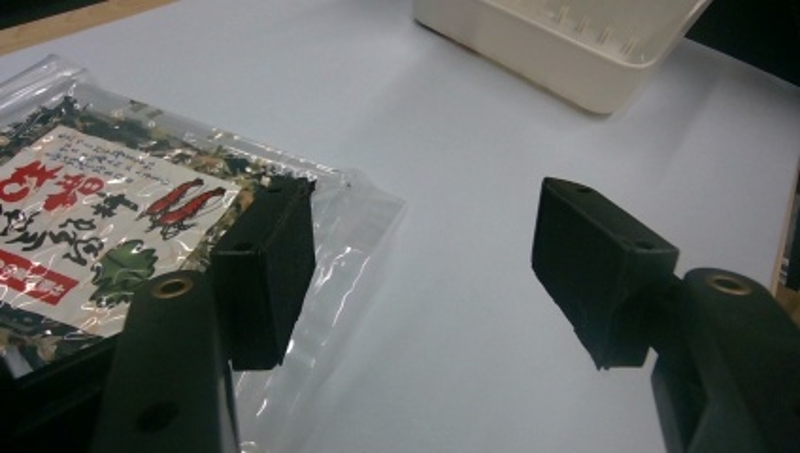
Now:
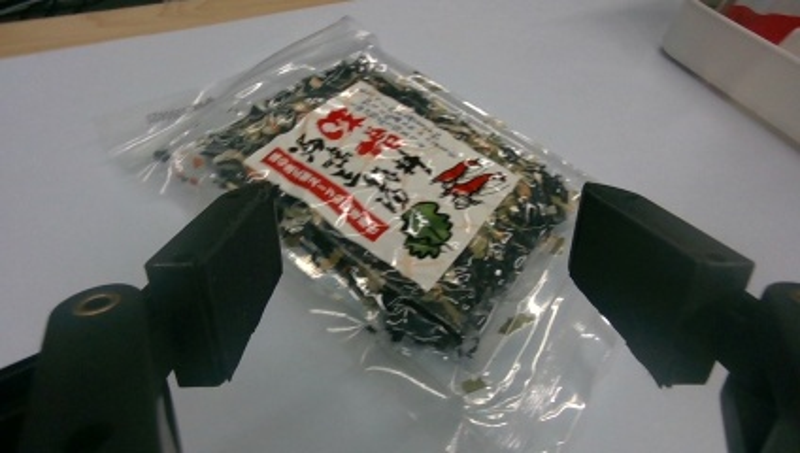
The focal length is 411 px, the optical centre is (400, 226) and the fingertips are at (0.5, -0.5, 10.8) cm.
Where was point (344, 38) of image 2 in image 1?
[44, 81]
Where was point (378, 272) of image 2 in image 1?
[52, 339]
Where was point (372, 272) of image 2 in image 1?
[45, 341]
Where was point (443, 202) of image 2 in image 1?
[150, 236]
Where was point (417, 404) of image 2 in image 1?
out of view
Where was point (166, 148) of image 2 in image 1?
out of view
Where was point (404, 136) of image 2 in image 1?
[108, 176]
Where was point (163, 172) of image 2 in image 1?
out of view
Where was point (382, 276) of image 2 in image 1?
[55, 342]
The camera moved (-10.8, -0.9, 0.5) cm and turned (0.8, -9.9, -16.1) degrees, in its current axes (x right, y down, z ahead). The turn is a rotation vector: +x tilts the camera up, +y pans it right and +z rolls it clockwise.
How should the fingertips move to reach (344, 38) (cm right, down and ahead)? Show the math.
Match in image 1: (44, 81)
Lens distortion: small
Without the rotation = (44, 81) rotated by (-0.8, 9.9, 16.1) degrees = (199, 30)
Parallax in x = 199 - 344 = -145 px
Pixels from centre = 199 - 400 = -201 px
Depth = (focal length * move right - pixels from centre * move ahead) / parallax = (411 * (-10.8) - (-201) * 0.5) / (-145) = (-4438.8 - (-100.5)) / (-145) = -4338.3 / (-145) = 29.9 cm
Right of the camera = (x - centre x) * depth / focal length = (344 - 400) * 29.9 / 411 = -4.1 cm
Down from the camera = (y - centre y) * depth / focal length = (38 - 226) * 29.9 / 411 = -13.7 cm
From the fingertips = (right, down, depth) - fingertips = (-4.1, -13.7, 29.9) - (0.5, -0.5, 10.8) = (-4.6, -13.2, 19.1) cm
Between the fingers? no
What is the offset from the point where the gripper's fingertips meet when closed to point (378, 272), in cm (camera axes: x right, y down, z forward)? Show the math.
Match in image 1: (52, 339)
Lens distortion: small
Without the rotation = (52, 339) rotated by (-0.8, 9.9, 16.1) degrees = (143, 251)
Parallax in x = 143 - 378 = -235 px
Pixels from centre = 143 - 400 = -257 px
Depth = (focal length * move right - pixels from centre * move ahead) / parallax = (411 * (-10.8) - (-257) * 0.5) / (-235) = (-4438.8 - (-128.5)) / (-235) = -4310.3 / (-235) = 18.3 cm
Right of the camera = (x - centre x) * depth / focal length = (378 - 400) * 18.3 / 411 = -1.0 cm
Down from the camera = (y - centre y) * depth / focal length = (272 - 226) * 18.3 / 411 = 2.0 cm
From the fingertips = (right, down, depth) - fingertips = (-1.0, 2.0, 18.3) - (0.5, -0.5, 10.8) = (-1.5, 2.5, 7.5) cm
Between the fingers? no
